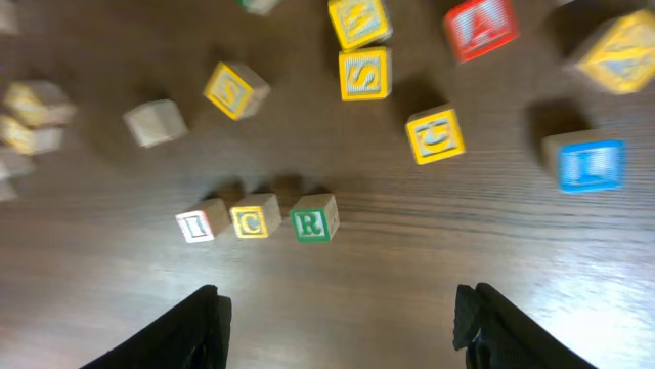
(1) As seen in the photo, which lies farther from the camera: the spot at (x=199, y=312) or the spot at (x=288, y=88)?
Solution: The spot at (x=288, y=88).
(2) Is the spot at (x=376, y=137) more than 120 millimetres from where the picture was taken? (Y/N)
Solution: Y.
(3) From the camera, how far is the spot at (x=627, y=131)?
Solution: About 210 millimetres.
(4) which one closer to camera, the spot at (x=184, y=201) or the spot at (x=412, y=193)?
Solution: The spot at (x=412, y=193).
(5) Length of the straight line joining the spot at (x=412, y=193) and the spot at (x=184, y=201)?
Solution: About 226 millimetres.
